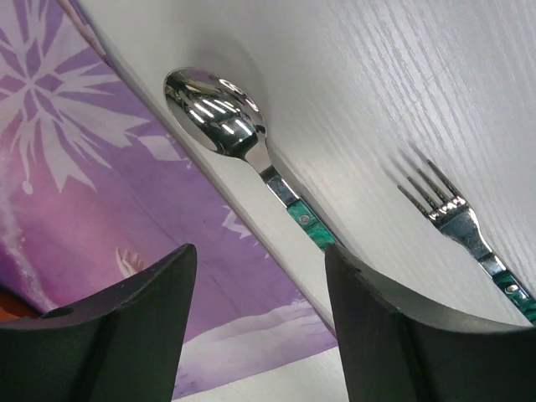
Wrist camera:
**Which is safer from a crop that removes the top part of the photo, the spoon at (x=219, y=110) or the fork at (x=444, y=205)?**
The fork

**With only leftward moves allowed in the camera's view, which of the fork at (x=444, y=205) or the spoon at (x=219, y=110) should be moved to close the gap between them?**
The fork

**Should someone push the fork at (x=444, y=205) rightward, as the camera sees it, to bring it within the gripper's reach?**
No

